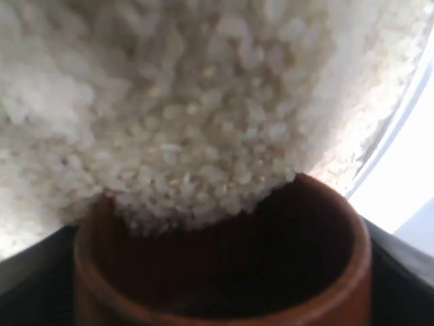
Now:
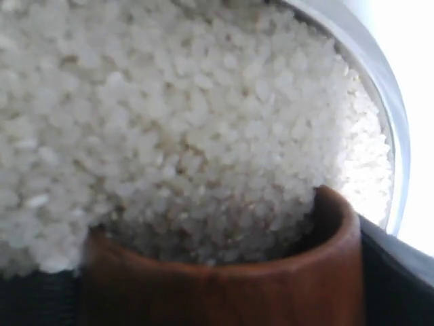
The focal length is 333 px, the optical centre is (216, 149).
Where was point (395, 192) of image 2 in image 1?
[412, 84]
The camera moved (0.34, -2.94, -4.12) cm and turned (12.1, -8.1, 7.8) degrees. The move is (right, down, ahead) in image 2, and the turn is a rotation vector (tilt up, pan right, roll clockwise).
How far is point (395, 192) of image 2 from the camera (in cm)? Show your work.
Match in image 1: (412, 84)
Lens distortion: small
Without the rotation = (412, 84) rotated by (-12.1, 8.1, -7.8) degrees = (468, 121)
Disparity in x = 468 - 395 = 73 px
Pixels from centre = 468 - 216 = 252 px
Depth = (focal length * move right - pixels from centre * move ahead) / disparity = (333 * 0.34 - 252 * (-4.12)) / 73 = (113.22 - (-1038.24)) / 73 = 1151.46 / 73 = 15.8 cm
